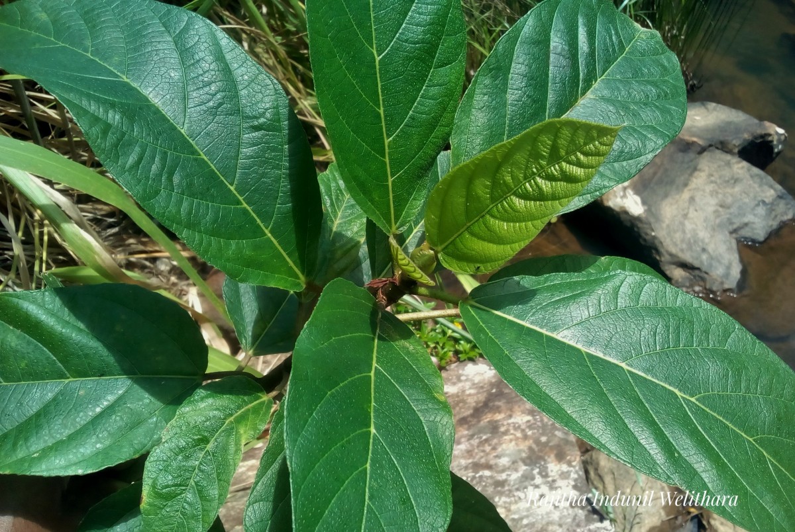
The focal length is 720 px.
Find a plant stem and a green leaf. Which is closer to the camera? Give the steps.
Plant stem: pixel (428, 314), depth ≈ 35.7 cm
Green leaf: pixel (511, 193), depth ≈ 30.3 cm
Depths: 30.3 < 35.7
Answer: green leaf
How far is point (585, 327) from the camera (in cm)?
33.2
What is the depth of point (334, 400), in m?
0.295
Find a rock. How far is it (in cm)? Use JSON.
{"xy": [733, 132], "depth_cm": 107.5}
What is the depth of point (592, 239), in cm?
102.2
